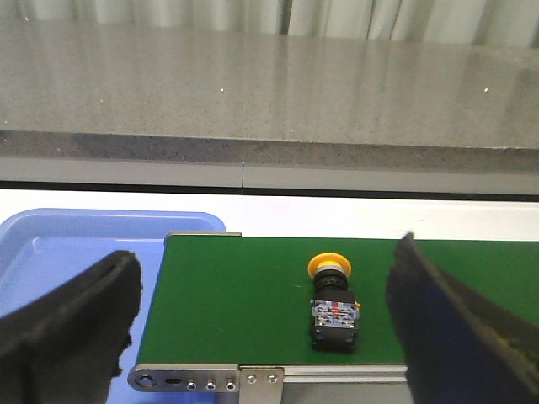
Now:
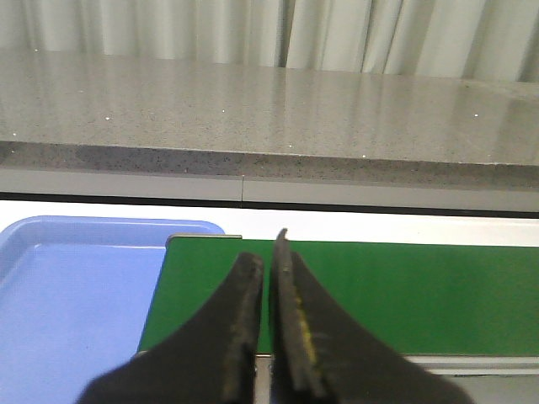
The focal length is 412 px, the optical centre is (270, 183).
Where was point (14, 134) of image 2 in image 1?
[6, 121]
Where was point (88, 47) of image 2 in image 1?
[81, 15]
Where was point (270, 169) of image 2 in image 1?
[271, 155]
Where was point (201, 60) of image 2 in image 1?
[199, 27]
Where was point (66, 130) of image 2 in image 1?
[60, 116]
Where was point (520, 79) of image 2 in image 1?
[533, 45]
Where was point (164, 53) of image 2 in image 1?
[160, 19]
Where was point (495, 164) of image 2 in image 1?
[504, 148]
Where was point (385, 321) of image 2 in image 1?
[386, 330]
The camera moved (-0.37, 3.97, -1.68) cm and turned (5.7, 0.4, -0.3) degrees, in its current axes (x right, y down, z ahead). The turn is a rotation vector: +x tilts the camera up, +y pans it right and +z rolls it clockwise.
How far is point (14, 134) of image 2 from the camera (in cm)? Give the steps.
In image 1: (6, 121)
Lens distortion: small
With the camera's turn undone = (6, 121) rotated by (-5.7, -0.4, 0.3) degrees = (5, 161)
Disparity in y = 161 - 134 = 27 px
Pixels from centre = 161 - 183 = -22 px
Depth = (focal length * move down - pixels from centre * move ahead) / disparity = (412 * 3.97 - (-22) * (-1.68)) / 27 = (1635.64 - 36.96) / 27 = 1598.68 / 27 = 59.2 cm
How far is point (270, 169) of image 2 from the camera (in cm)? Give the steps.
In image 1: (271, 155)
Lens distortion: small
With the camera's turn undone = (271, 155) rotated by (-5.7, -0.4, 0.3) degrees = (268, 196)
Disparity in y = 196 - 169 = 27 px
Pixels from centre = 196 - 183 = 13 px
Depth = (focal length * move down - pixels from centre * move ahead) / disparity = (412 * 3.97 - 13 * (-1.68)) / 27 = (1635.64 - (-21.84)) / 27 = 1657.48 / 27 = 61.4 cm
